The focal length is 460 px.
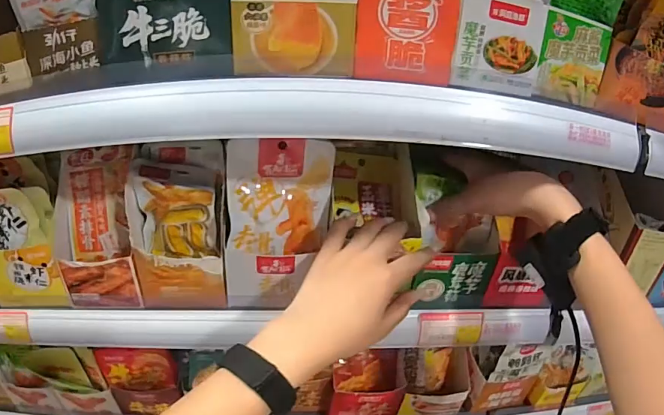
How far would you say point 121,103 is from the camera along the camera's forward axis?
0.966 ft

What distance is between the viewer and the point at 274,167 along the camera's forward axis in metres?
0.395

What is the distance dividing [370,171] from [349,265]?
156 millimetres

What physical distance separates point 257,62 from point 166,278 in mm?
209

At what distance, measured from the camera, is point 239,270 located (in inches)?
15.96

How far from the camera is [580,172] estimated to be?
51.8 cm

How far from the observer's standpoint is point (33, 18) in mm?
263

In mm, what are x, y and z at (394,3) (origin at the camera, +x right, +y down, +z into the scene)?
(44, -135, 282)

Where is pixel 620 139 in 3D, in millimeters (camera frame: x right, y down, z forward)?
(241, -68, 329)

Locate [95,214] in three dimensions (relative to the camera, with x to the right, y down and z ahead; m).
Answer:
(-0.229, 0.000, 0.408)

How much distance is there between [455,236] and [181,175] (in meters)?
0.266

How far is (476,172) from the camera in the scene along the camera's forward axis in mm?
411

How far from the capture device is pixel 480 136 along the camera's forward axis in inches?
12.53

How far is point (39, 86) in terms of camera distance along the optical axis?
0.979 feet

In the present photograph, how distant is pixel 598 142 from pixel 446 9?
0.520ft

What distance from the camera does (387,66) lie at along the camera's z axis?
30.8 cm
